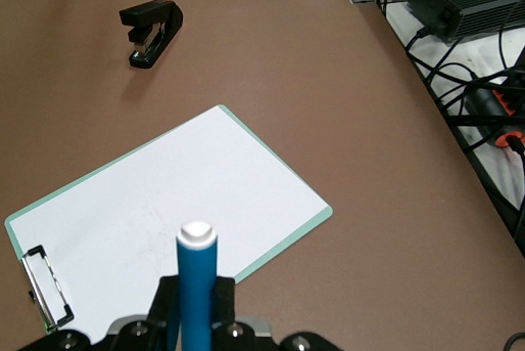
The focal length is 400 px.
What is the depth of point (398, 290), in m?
0.38
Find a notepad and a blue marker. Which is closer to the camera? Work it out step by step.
Notepad: pixel (105, 229), depth ≈ 43.7 cm
Blue marker: pixel (196, 236), depth ≈ 14.9 cm
Comparison: 14.9 < 43.7
Closer to the camera: blue marker
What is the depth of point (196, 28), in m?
0.68
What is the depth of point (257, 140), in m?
0.51
